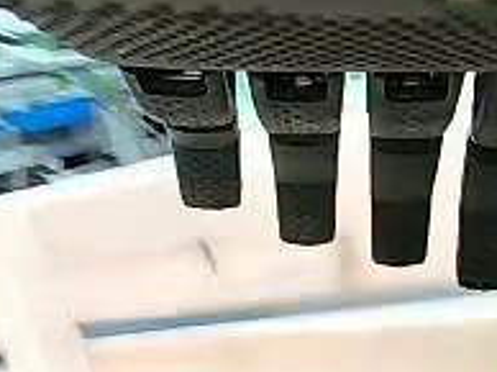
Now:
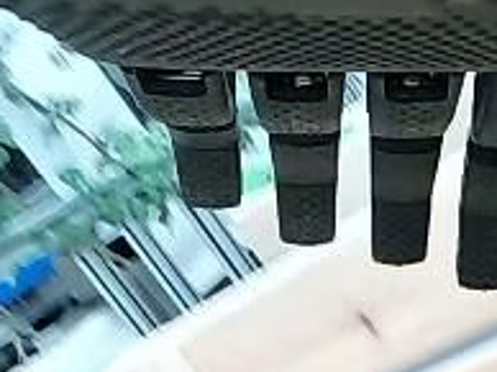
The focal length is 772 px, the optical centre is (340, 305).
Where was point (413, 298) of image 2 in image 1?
[253, 245]
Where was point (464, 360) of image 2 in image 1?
[287, 319]
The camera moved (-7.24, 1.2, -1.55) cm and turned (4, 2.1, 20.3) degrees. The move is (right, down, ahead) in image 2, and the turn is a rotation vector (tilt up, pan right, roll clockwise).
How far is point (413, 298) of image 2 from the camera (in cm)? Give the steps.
Match in image 1: (253, 245)
Lens distortion: small
Without the rotation = (253, 245) rotated by (-4, -2.1, -20.3) degrees = (219, 337)
Disparity in x = 219 - 413 = -194 px
Pixels from centre = 219 - 340 = -121 px
Depth = (focal length × move right - pixels from centre × move ahead) / disparity = (772 × (-7.24) - (-121) × (-1.55)) / (-194) = (-5589.28 - 187.55) / (-194) = -5776.83 / (-194) = 29.8 cm
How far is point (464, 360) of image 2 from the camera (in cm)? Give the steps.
Match in image 1: (287, 319)
Lens distortion: small
Without the rotation = (287, 319) rotated by (-4, -2.1, -20.3) degrees = (276, 395)
Disparity in x = 276 - 464 = -188 px
Pixels from centre = 276 - 340 = -64 px
Depth = (focal length × move right - pixels from centre × move ahead) / disparity = (772 × (-7.24) - (-64) × (-1.55)) / (-188) = (-5589.28 - 99.2) / (-188) = -5688.48 / (-188) = 30.3 cm
